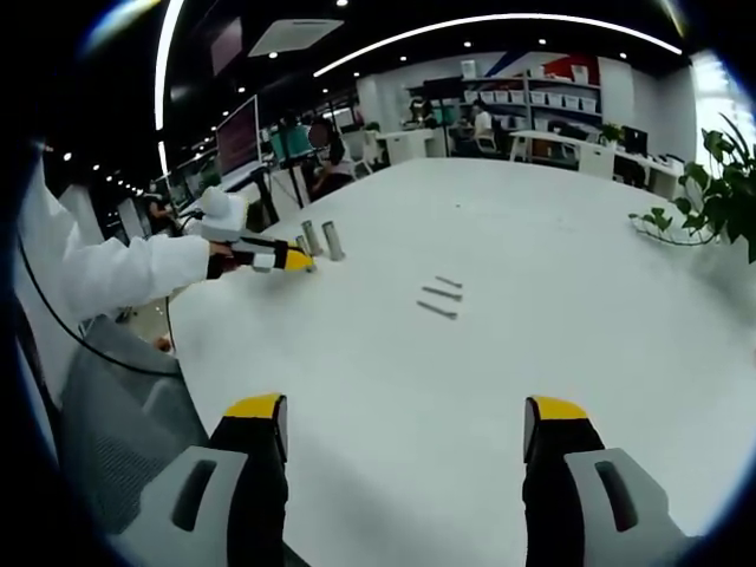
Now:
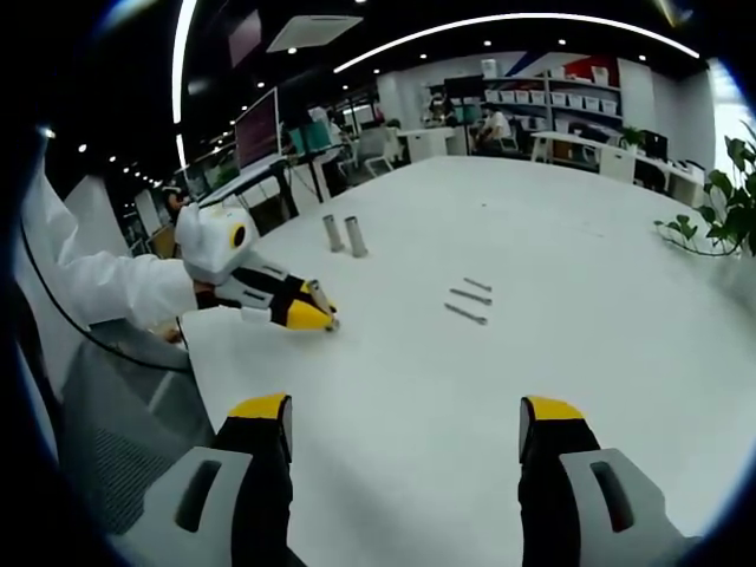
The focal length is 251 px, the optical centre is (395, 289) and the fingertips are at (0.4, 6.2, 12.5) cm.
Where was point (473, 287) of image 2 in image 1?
[444, 285]
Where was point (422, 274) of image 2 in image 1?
[396, 275]
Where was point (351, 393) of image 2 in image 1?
[332, 392]
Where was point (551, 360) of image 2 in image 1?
[523, 355]
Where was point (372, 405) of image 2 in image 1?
[352, 402]
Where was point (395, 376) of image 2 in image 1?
[371, 373]
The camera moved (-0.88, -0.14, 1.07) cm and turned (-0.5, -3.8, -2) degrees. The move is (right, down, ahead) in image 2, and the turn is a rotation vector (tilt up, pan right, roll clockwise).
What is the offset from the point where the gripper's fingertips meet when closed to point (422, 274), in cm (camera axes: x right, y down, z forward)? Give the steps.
In image 1: (396, 275)
Lens distortion: small
Without the rotation = (396, 275) rotated by (0.5, 3.8, 2) degrees = (413, 273)
Disparity in x = 413 − 422 = -9 px, too small to triangulate
Depth ≈ 33.2 cm
Right of the camera = (x − centre x) × depth / focal length = (422 − 395) × 33.2 / 251 = 3.6 cm
Down from the camera = (y − centre y) × depth / focal length = (274 − 289) × 33.2 / 251 = -2.0 cm
From the fingertips = (right, down, depth) − fingertips = (3.6, -2.0, 33.2) − (0.4, 6.2, 12.5) = (3.2, -8.2, 20.7) cm
Would the fingertips close on that exact spot? no
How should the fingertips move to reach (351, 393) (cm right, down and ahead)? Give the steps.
In image 1: (332, 392)
Lens distortion: small
Without the rotation = (332, 392) rotated by (0.5, 3.8, 2) degrees = (346, 386)
Disparity in y = 386 − 393 = -7 px, too small to triangulate
Depth ≈ 20.8 cm
Right of the camera ≈ -3.9 cm
Down from the camera ≈ 9.3 cm
From the fingertips = (right, down, depth) − fingertips = (-3.9, 9.3, 20.8) − (0.4, 6.2, 12.5) = (-4.3, 3.1, 8.3) cm
Would the fingertips close on that exact spot? no
